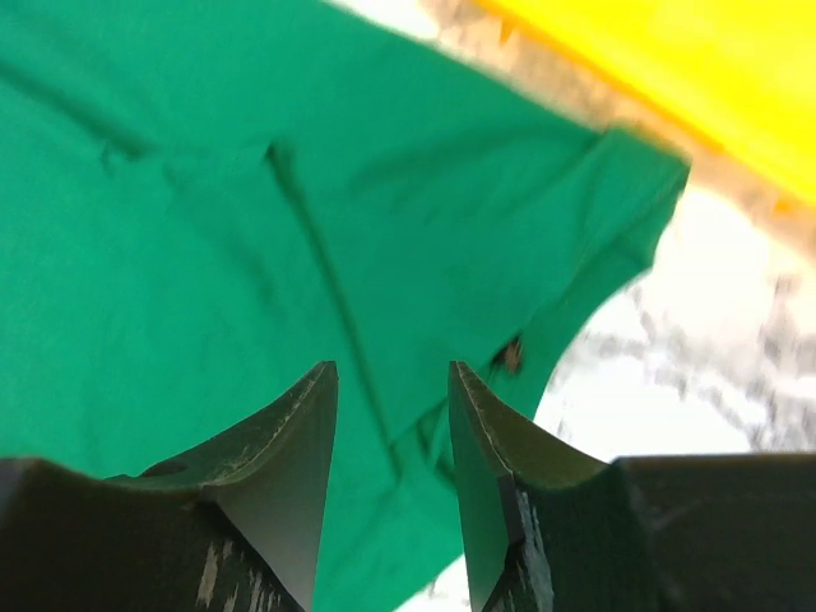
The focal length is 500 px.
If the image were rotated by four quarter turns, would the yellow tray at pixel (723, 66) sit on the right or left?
right
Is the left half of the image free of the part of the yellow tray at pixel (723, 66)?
yes
